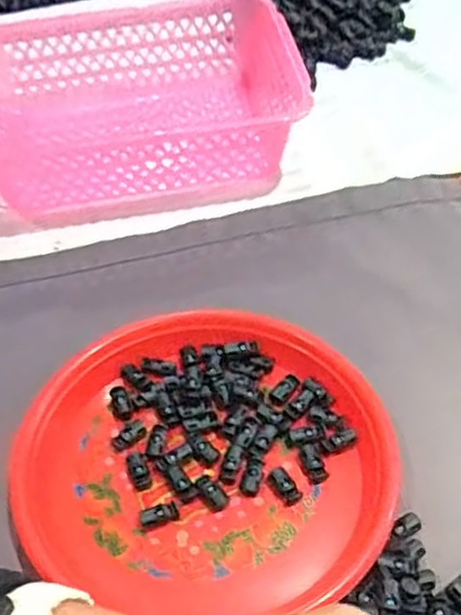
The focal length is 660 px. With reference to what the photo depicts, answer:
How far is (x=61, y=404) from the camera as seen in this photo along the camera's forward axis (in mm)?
477

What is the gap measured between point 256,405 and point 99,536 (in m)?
0.150

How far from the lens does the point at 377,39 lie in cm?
83.6

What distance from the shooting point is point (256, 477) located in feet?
1.474

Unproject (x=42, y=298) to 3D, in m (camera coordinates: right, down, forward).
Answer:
(-0.165, -0.002, 0.590)

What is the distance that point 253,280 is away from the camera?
590 mm

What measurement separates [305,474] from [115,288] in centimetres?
24.7

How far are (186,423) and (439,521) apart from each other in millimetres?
191

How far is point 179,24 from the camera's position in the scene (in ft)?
2.483

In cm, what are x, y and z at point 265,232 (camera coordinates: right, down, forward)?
(3.0, -5.9, 63.2)

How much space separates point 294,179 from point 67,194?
0.704 feet

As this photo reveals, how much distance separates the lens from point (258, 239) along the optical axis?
625mm

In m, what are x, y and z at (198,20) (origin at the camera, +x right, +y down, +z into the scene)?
(-0.035, -0.271, 0.753)

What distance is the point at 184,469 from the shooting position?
1.485 feet

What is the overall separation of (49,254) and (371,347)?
294 mm

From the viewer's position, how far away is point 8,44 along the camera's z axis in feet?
2.420

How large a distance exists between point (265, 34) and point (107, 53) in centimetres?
16.3

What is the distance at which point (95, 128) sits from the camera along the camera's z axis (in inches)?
30.89
